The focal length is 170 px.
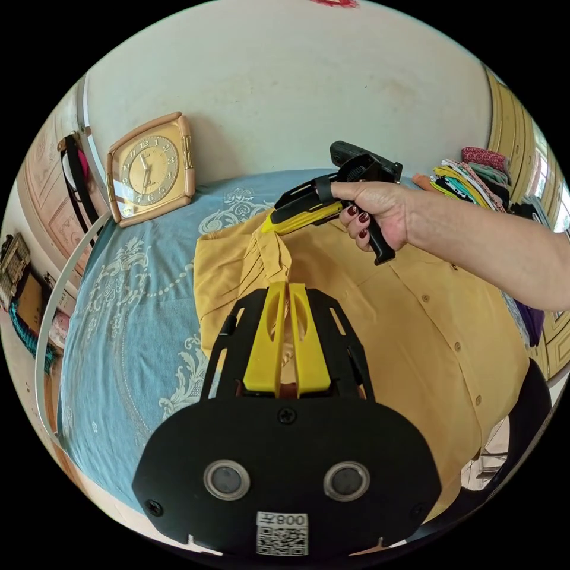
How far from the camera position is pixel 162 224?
1.230 ft

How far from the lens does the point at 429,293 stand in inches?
8.75

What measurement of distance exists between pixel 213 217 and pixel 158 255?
0.161m

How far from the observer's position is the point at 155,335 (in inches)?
8.03

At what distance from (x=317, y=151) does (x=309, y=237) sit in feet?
1.531

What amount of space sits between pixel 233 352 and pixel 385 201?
0.172 m

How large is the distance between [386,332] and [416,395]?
0.313 ft

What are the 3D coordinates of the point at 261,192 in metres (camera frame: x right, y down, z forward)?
(-0.072, -0.280, 0.426)

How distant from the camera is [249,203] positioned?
392mm

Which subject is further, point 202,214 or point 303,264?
point 202,214

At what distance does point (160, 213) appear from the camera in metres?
0.406

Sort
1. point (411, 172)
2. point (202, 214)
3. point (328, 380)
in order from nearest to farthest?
point (328, 380) < point (202, 214) < point (411, 172)

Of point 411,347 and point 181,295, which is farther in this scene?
point 181,295

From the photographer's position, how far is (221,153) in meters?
0.444

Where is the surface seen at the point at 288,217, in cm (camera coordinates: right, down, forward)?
(0.2, -8.2, 17.7)

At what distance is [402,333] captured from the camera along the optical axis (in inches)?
7.62

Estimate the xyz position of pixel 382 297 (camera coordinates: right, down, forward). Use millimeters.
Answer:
(144, 10, 228)

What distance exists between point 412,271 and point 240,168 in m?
0.620

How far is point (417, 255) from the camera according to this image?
0.270m

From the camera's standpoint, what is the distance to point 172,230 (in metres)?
0.351

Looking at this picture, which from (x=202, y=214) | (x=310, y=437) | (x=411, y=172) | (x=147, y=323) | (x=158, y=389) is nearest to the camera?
(x=310, y=437)

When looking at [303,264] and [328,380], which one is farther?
[303,264]

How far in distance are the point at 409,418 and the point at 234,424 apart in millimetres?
213
